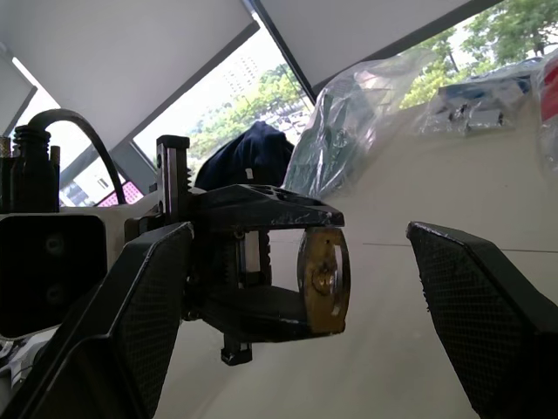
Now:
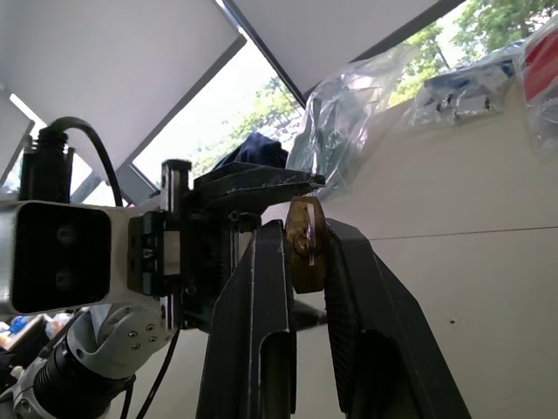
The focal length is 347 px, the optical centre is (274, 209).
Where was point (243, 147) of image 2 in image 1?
[247, 135]
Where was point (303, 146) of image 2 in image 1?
[310, 141]
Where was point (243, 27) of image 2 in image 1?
[258, 13]
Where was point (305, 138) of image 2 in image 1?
[313, 134]
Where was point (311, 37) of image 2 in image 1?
[326, 30]
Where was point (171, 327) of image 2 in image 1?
moved
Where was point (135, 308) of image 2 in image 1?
hidden
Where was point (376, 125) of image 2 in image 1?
[385, 127]
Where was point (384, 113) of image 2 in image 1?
[394, 115]
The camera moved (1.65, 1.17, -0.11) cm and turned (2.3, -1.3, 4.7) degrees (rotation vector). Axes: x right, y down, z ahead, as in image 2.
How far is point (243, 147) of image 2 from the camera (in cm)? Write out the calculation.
In image 1: (247, 135)
Lens distortion: small
Without the rotation = (247, 135) rotated by (-2.3, 1.3, -4.7) degrees = (250, 152)
Parallax in x = 250 - 243 = 7 px, too small to triangulate
Depth ~ 92.1 cm
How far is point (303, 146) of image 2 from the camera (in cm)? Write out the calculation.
In image 1: (310, 141)
Lens distortion: small
Without the rotation = (310, 141) rotated by (-2.3, 1.3, -4.7) degrees = (313, 152)
Parallax in x = 313 - 303 = 10 px
Pixels from centre = 313 - 274 = 39 px
Depth = (focal length * move right - pixels from centre * move ahead) / parallax = (347 * 1.65 - 39 * (-0.11)) / 10 = (572.55 - (-4.29)) / 10 = 576.84 / 10 = 57.7 cm
